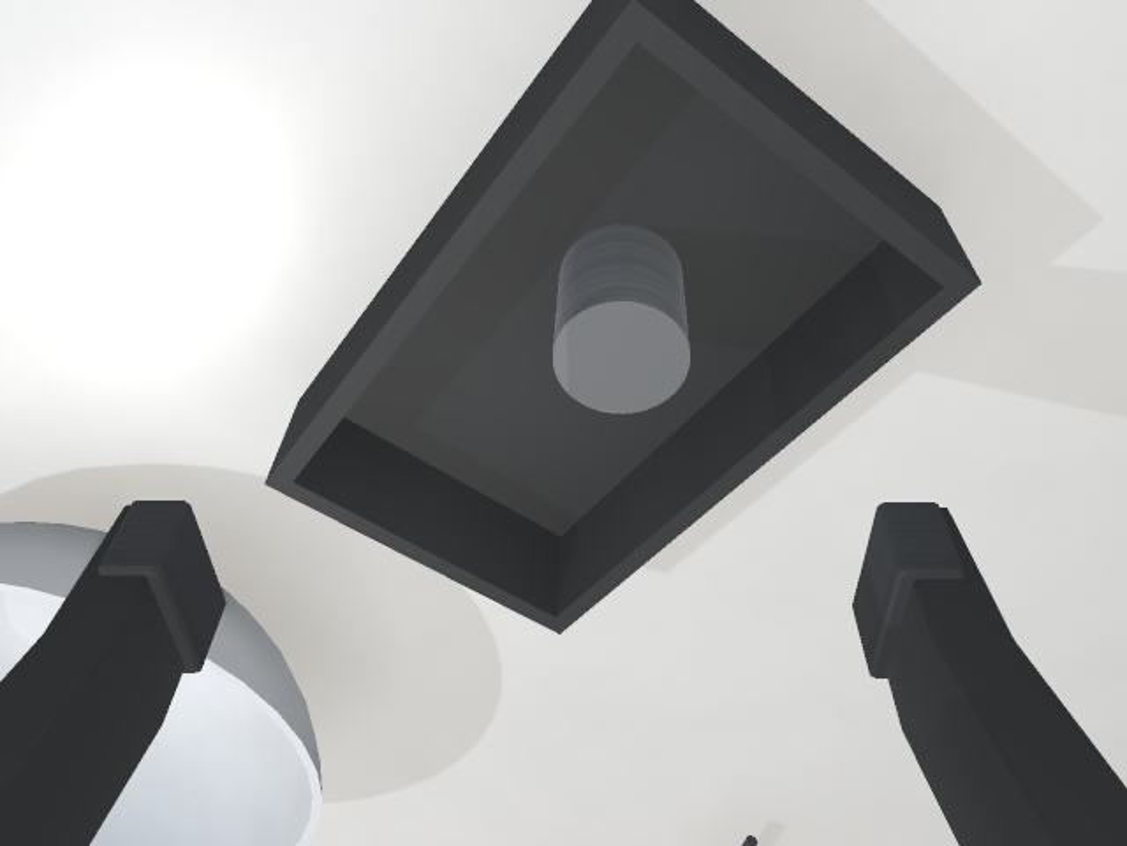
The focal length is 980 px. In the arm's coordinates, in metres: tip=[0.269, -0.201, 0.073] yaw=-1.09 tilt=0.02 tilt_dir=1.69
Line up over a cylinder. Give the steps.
Cylinder: pixel (620, 321)
Going straight down, the gripper lands at: (561, 241)
Offset right in the picture ≈ 0.014 m
Offset up in the picture ≈ -0.001 m
Picture right, in the arm's axes = (cos(yaw), sin(yaw)) = (cos(-1.09), sin(-1.09)) = (0.462, -0.887)
Picture up, in the arm's axes = (-sin(yaw), cos(yaw)) = (0.887, 0.462)
Move = offset right * picture right + offset up * picture up = 0.014 * (0.462, -0.887) + (-0.001) * (0.887, 0.462) = (0.006, -0.013) m
Target = tip + move = (0.269, -0.201) + (0.006, -0.013) = (0.275, -0.214) m
Length of the move = sqrt(0.006^2 + (-0.013)^2) = 0.014 m
Lined up before the move (within 0.02 m)? 0.014 < 0.02, so yes
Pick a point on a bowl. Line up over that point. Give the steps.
Bowl: pixel (208, 727)
Going straight down, the gripper lands at: (561, 241)
Offset right in the picture ≈ -0.130 m
Offset up in the picture ≈ -0.191 m
Picture right, in the arm's axes = (cos(yaw), sin(yaw)) = (cos(-1.09), sin(-1.09)) = (0.462, -0.887)
Picture up, in the arm's axes = (-sin(yaw), cos(yaw)) = (0.887, 0.462)
Move = offset right * picture right + offset up * picture up = -0.130 * (0.462, -0.887) + (-0.191) * (0.887, 0.462) = (-0.229, 0.027) m
Target = tip + move = (0.269, -0.201) + (-0.229, 0.027) = (0.040, -0.174) m
Length of the move = sqrt((-0.229)^2 + 0.027^2) = 0.231 m
Lined up before the move (within 0.02 m)? 0.231 >= 0.02, so no
